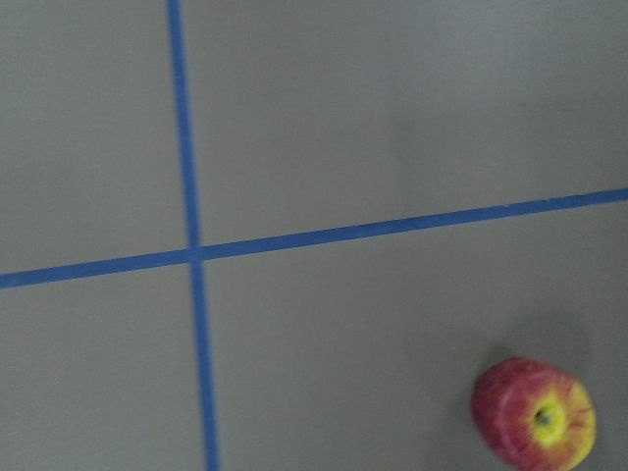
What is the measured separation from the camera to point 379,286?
341 millimetres

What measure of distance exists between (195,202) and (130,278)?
7.2 cm

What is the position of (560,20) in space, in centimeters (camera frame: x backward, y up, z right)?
(-36.3, 17.4, 19.8)

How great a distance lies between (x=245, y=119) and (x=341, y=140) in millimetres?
74

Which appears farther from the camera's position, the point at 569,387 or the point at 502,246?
the point at 502,246

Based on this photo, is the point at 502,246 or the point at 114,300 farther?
the point at 502,246

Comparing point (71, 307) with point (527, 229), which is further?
point (527, 229)

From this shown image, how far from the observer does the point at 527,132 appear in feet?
1.17

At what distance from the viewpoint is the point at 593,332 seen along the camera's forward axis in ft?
1.16

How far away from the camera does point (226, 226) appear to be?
0.34 meters

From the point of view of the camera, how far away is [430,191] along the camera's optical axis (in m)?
0.35

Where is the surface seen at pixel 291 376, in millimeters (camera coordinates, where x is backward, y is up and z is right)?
(-332, -101, -16)

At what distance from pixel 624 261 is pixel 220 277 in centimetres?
31.4

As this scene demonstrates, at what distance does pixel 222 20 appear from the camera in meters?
0.34

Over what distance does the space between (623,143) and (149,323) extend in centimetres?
39.1

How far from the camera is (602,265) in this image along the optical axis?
0.36m

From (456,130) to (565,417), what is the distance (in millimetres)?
218

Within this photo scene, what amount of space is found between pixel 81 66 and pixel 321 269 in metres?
0.23

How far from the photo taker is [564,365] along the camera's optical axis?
1.144 feet

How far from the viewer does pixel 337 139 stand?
13.58 inches

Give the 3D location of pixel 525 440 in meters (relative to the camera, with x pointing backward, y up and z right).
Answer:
(-0.305, -0.136, 0.142)
